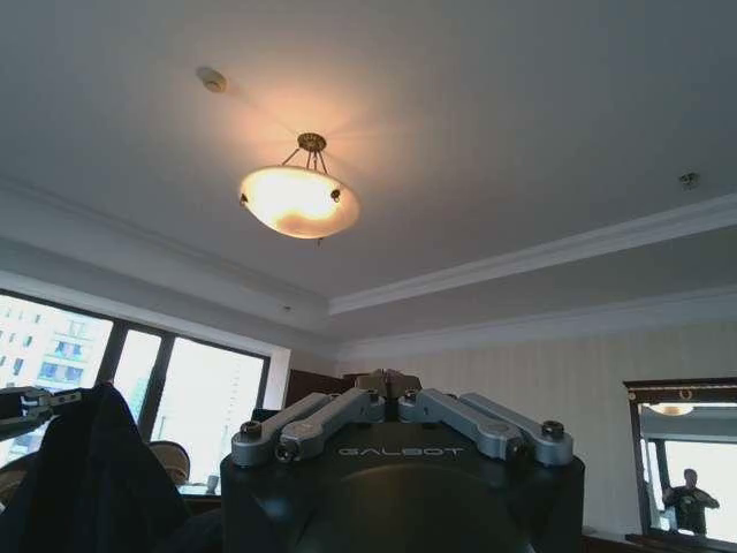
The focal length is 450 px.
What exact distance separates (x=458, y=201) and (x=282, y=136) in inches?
40.04

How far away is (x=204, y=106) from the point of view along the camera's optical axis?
6.695 ft

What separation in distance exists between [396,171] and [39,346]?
3763 millimetres

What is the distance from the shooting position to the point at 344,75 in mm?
1788

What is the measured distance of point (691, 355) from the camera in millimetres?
2942

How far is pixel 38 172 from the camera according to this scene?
2710mm

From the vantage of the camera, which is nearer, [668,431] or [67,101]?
[67,101]

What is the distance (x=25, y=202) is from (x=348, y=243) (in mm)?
2147

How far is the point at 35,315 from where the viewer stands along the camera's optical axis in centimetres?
409.2

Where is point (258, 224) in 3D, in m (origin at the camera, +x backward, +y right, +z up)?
(-3.057, -0.710, 0.374)

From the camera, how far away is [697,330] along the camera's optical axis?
2.96m

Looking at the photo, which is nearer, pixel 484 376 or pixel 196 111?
pixel 196 111

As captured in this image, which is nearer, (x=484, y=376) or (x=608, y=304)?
(x=608, y=304)

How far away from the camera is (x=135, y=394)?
4.58 m

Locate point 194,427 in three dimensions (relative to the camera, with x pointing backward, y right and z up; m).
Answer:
(-4.917, -1.856, -1.631)

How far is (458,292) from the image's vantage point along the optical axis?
346.4 cm

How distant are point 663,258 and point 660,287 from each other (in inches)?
19.05
